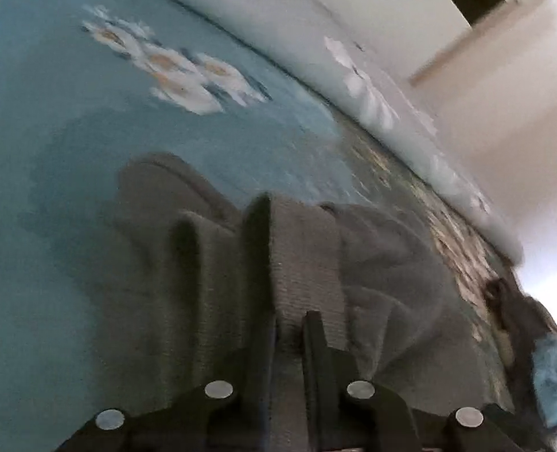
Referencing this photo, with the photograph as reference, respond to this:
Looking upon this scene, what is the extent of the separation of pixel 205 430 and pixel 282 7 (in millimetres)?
663

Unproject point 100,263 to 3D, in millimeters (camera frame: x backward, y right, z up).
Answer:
(-169, -94, -20)

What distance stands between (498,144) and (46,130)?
299.8 centimetres

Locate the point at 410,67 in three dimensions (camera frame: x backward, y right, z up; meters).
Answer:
(-1.778, 0.754, 0.914)

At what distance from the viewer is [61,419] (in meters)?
0.11

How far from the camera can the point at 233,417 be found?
0.07 meters

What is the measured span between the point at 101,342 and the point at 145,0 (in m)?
0.42

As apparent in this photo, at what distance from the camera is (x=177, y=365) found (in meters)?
0.14

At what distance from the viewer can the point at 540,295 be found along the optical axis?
1.69 m

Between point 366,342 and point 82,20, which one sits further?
point 82,20

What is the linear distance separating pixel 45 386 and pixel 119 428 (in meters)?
0.09

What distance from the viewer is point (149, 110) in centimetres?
26.5

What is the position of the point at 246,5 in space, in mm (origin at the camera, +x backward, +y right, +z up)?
(-451, -49, 329)

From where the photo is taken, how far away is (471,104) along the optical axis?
2787mm

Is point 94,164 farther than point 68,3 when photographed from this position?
No

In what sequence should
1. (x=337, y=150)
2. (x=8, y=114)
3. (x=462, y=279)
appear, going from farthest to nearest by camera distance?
(x=462, y=279), (x=337, y=150), (x=8, y=114)

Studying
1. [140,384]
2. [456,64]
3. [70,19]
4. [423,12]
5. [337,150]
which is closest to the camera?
[140,384]

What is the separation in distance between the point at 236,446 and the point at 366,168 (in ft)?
1.60

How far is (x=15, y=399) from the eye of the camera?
0.337ft

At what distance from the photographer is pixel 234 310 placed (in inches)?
5.54

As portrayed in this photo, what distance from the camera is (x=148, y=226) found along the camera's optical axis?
0.589 feet

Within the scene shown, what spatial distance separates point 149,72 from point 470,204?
0.77 meters

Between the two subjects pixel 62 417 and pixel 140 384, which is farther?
pixel 140 384
